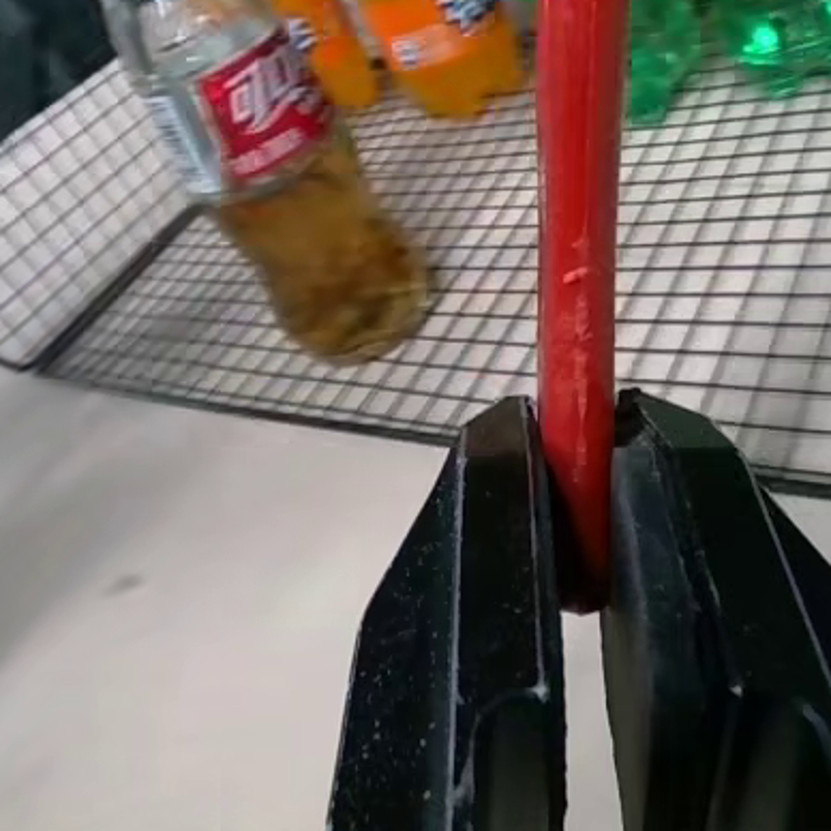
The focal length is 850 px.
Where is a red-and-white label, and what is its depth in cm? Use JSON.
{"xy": [268, 103], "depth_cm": 24.8}
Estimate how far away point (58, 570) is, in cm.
27.6
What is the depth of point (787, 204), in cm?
26.9
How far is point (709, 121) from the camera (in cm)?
32.3
